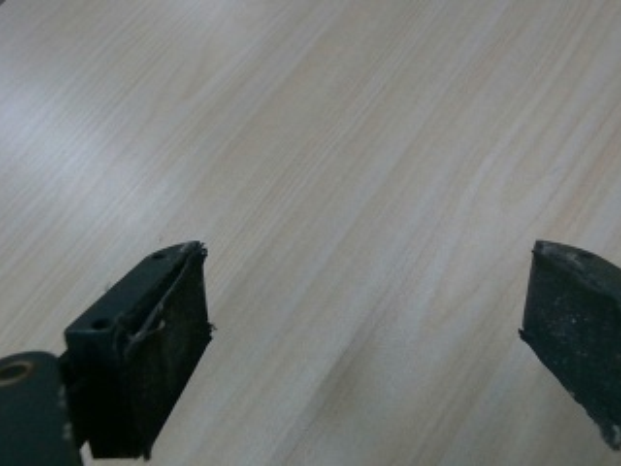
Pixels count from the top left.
Is the distance from the camera to the surface at (443, 181) smaller than the distance from the camera to the surface at (363, 84)?
Yes.
Is the surface at (181, 98) at a shallower depth than the surface at (396, 210)?
No.
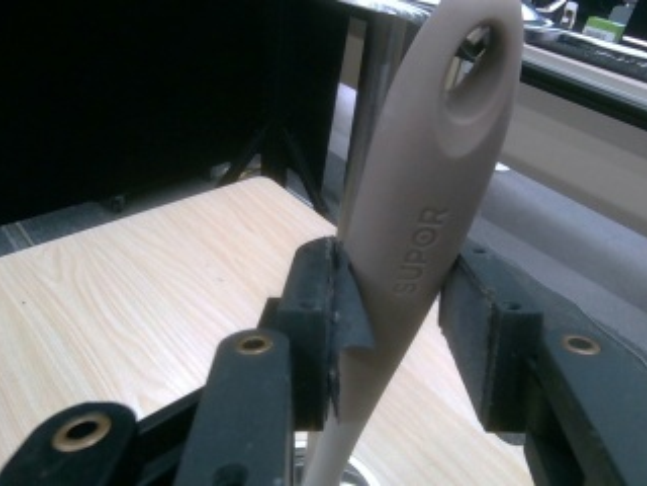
Is the distance from the camera to the surface at (498, 110) smaller than the distance from the camera to the surface at (641, 203)?
Yes.
Is the surface at (447, 148) at a shallower depth than the surface at (257, 250)?
Yes.
